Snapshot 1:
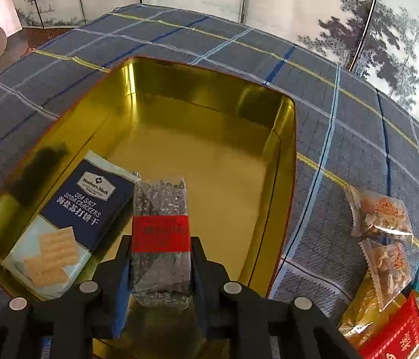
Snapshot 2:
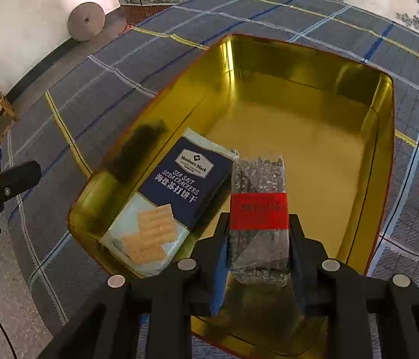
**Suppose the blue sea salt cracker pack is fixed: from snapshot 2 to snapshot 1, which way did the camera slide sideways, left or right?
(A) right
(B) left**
A

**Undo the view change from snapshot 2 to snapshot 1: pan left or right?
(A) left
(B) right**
A

